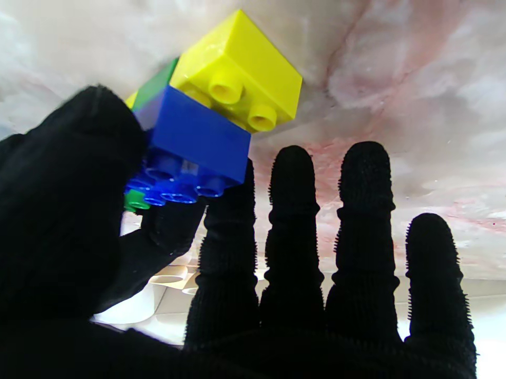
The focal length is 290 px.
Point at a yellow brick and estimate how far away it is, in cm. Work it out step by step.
Location: (233, 69)
Endpoints: (200, 40), (275, 124)
Size in the image = √((275 − 200)² + (124 − 40)²) = 113 px
Actual size ≈ 3.6 cm
Depth = focal length × actual size / size in the image = 290 × 3.6 / 113 = 9.2 cm
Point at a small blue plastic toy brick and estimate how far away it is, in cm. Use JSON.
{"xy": [198, 148], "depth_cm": 9.3}
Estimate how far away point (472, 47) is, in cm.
8.7
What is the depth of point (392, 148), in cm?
14.0
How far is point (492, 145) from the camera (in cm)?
12.7
